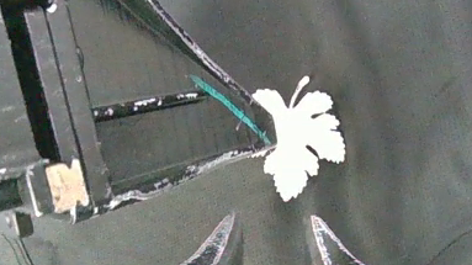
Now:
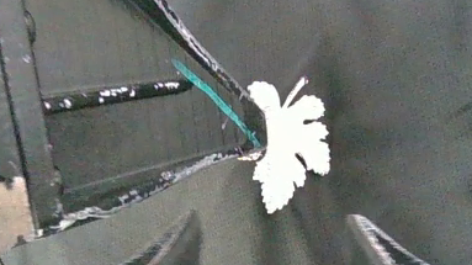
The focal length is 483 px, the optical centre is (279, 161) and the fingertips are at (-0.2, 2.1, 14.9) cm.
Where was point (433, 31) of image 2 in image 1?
[409, 22]
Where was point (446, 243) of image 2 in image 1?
[437, 216]
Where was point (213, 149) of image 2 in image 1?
[230, 147]
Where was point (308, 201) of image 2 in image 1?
[323, 187]
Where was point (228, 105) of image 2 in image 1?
[240, 110]
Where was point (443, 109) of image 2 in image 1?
[425, 91]
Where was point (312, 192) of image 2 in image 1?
[326, 179]
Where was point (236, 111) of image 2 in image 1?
[247, 115]
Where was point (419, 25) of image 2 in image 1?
[397, 18]
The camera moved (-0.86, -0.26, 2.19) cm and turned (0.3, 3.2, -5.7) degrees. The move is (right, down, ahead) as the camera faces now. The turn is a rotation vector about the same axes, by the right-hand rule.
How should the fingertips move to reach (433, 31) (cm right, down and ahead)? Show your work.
In image 1: (409, 22)
Lens distortion: small
With the camera's turn undone = (409, 22) rotated by (-0.3, -3.2, 5.7) degrees = (393, 39)
Parallax in x = 393 - 433 = -40 px
Pixels from centre = 393 - 279 = 114 px
Depth = (focal length · move right - pixels from centre · move ahead) / parallax = (483 · (-0.86) - 114 · 2.19) / (-40) = (-415.38 - 249.66) / (-40) = -665.04 / (-40) = 16.6 cm
Right of the camera = (x - centre x) · depth / focal length = (433 - 279) · 16.6 / 483 = 5.3 cm
Down from the camera = (y - centre y) · depth / focal length = (31 - 161) · 16.6 / 483 = -4.5 cm
From the fingertips = (right, down, depth) - fingertips = (5.3, -4.5, 16.6) - (-0.2, 2.1, 14.9) = (5.5, -6.6, 1.7) cm
If I closed now, would that point be between the fingertips? no
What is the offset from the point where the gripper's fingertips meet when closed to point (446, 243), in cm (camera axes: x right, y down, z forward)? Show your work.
In image 1: (437, 216)
Lens distortion: small
With the camera's turn undone = (437, 216) rotated by (-0.3, -3.2, 5.7) degrees = (402, 232)
Parallax in x = 402 - 446 = -44 px
Pixels from centre = 402 - 279 = 123 px
Depth = (focal length · move right - pixels from centre · move ahead) / parallax = (483 · (-0.86) - 123 · 2.19) / (-44) = (-415.38 - 269.37) / (-44) = -684.75 / (-44) = 15.6 cm
Right of the camera = (x - centre x) · depth / focal length = (446 - 279) · 15.6 / 483 = 5.4 cm
Down from the camera = (y - centre y) · depth / focal length = (243 - 161) · 15.6 / 483 = 2.6 cm
From the fingertips = (right, down, depth) - fingertips = (5.4, 2.6, 15.6) - (-0.2, 2.1, 14.9) = (5.6, 0.5, 0.7) cm
If I closed now, would that point be between the fingertips? no
